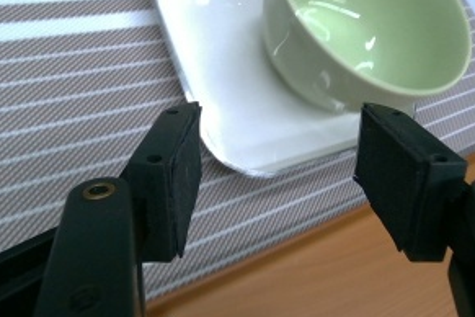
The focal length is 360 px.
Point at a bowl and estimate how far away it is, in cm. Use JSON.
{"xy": [368, 28], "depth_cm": 24.6}
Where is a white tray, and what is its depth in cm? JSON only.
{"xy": [266, 133], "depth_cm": 20.4}
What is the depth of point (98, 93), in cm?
18.1
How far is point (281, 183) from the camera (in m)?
0.196
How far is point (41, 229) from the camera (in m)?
0.148
